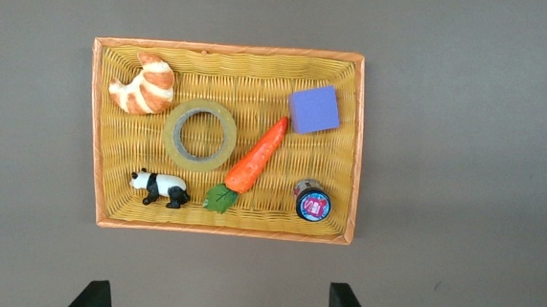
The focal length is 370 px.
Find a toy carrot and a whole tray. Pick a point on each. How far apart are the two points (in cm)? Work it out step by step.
Toy carrot: at (241, 177), depth ≈ 57.8 cm
Whole tray: at (252, 79), depth ≈ 59.7 cm
Gap across the image ≈ 15.7 cm
Depth gap = 59.7 - 57.8 = 1.9 cm
Distance = √(gap across the image² + depth gap²) = √(15.7² + 1.9²) = 15.8 cm
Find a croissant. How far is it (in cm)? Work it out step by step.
Pixel: (149, 93)
Opposite edges: (123, 109), (168, 65)
Span in pixels = √((168 - 123)² + (109 - 65)²) = 63 px
Physical span ≈ 9.7 cm
Depth = focal length · physical span / span in pixels = 370 · 9.7 / 63 = 57.0 cm
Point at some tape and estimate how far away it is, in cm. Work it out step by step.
Pixel: (186, 110)
Opposite edges: (183, 168), (216, 102)
Span in pixels = √((216 - 183)² + (168 - 102)²) = 74 px
Physical span ≈ 11.3 cm
Depth = focal length · physical span / span in pixels = 370 · 11.3 / 74 = 56.5 cm
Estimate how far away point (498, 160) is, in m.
0.603
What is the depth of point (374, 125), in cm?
60.1
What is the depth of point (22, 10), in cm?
59.4
